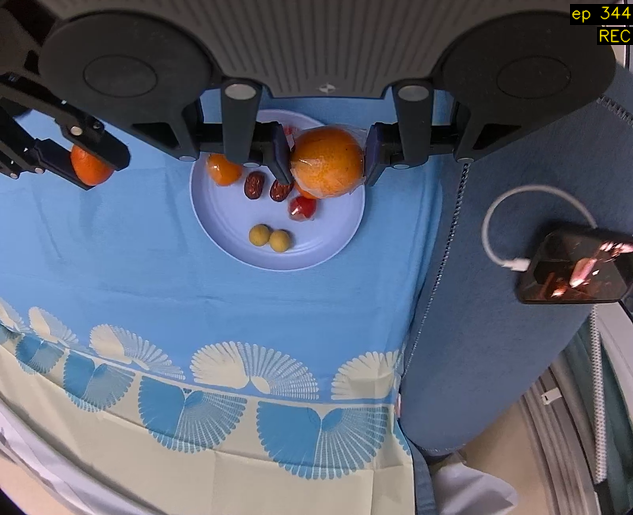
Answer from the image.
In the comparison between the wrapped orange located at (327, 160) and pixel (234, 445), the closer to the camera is the wrapped orange located at (327, 160).
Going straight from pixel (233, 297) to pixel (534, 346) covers 16.7 inches.
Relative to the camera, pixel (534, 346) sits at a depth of 10.2 inches.
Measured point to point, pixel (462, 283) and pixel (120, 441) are 29.7 inches apart.
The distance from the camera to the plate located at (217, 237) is 13.7 inches.
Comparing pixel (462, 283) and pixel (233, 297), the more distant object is pixel (233, 297).
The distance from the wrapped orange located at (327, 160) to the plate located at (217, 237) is 10.5 inches.
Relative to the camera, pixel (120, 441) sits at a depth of 17.5 inches.
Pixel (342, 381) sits 21.9 inches from the camera.
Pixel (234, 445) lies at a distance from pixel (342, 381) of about 10.5 inches.
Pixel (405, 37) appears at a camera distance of 1.7 inches.
